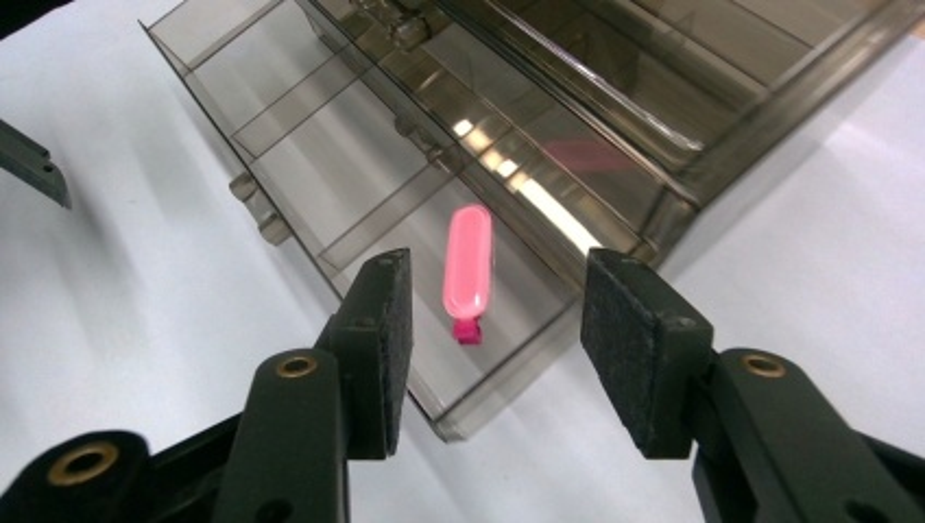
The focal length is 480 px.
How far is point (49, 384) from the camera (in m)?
0.21
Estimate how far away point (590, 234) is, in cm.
20.6
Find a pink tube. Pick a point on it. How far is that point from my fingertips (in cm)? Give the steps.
Where the fingertips would meet: at (499, 288), depth ≈ 11.2 cm
Pink tube: at (467, 277), depth ≈ 15.9 cm
Forward = object depth - fingertip depth = 15.9 - 11.2 = 4.7 cm
Right of the fingertips ≈ -0.7 cm
Down from the fingertips ≈ -0.1 cm
Distance = √(forward² + right² + down²) = √(4.7² + (-0.7)² + (-0.1)²) = 4.8 cm
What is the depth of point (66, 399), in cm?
21.1
